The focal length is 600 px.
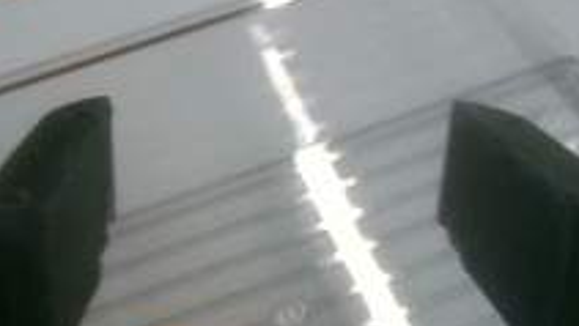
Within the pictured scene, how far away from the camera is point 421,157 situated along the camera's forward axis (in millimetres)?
192

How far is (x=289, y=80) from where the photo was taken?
15.9 cm

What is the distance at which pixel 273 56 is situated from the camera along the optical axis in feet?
0.482

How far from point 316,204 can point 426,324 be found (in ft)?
0.145

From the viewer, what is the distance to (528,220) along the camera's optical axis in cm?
8.0

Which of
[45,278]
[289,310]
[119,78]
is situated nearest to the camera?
[45,278]

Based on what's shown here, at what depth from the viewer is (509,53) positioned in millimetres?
196

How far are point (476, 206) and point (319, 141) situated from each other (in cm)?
10.2

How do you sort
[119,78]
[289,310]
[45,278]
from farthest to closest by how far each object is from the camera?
[289,310] > [119,78] > [45,278]

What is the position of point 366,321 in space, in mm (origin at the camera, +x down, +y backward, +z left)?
(42, -169, -20)

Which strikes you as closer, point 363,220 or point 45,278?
point 45,278

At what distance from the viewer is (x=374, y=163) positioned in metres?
0.191

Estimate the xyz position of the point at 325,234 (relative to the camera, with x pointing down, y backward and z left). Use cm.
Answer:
(2.0, -18.0, -1.0)

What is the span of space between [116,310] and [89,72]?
0.246 feet

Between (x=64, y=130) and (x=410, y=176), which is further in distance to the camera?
(x=410, y=176)

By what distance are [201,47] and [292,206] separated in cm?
6.7

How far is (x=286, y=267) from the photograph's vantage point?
17.5 centimetres

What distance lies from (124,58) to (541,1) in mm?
121

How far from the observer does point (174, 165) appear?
17.8 centimetres

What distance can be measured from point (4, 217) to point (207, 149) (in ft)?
0.358

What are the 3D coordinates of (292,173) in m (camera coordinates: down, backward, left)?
(0.003, -0.189, 0.000)

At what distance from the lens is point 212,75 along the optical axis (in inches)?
5.70
